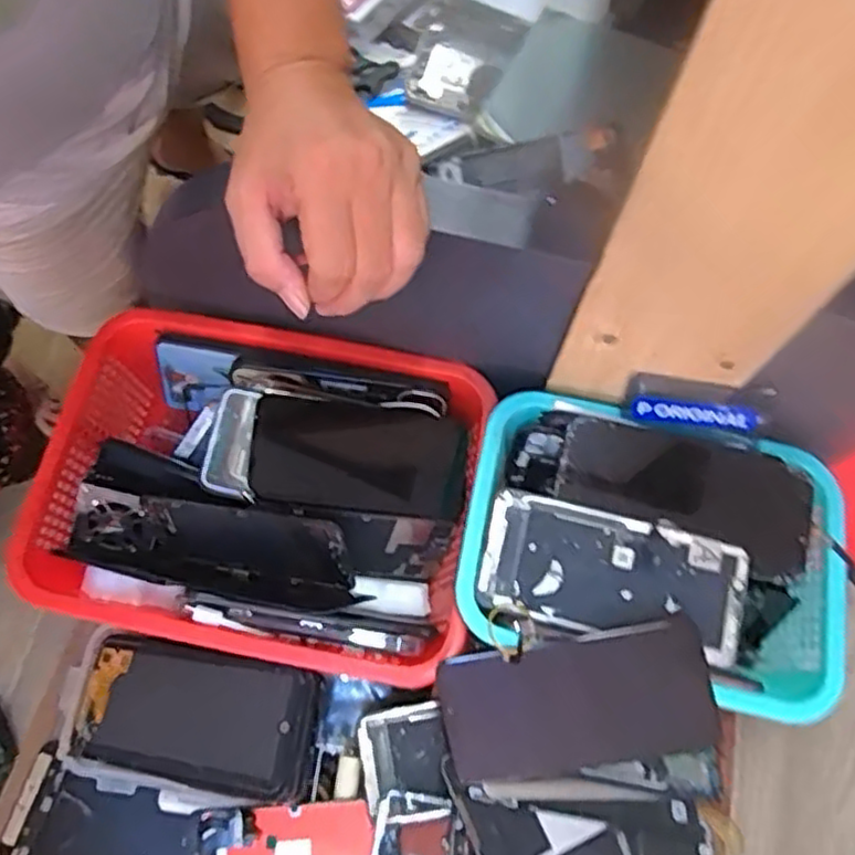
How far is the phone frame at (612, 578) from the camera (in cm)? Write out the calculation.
Edges: (484, 547), (744, 610)
Real span ≈ 16.4 cm
Span in pixels = √((744 − 484)² + (610 − 547)²) = 268 px
Focal length ≈ 760 px
Depth = focal length × real span ÷ span in pixels = 760 × 16.4 ÷ 268 = 46.5 cm
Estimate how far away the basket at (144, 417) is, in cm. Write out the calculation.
Edges: (8, 544), (468, 636)
Real span ≈ 33.0 cm
Span in pixels = √((468 − 8)² + (636 − 544)²) = 469 px
Depth = focal length × real span ÷ span in pixels = 760 × 33.0 ÷ 469 = 53.5 cm
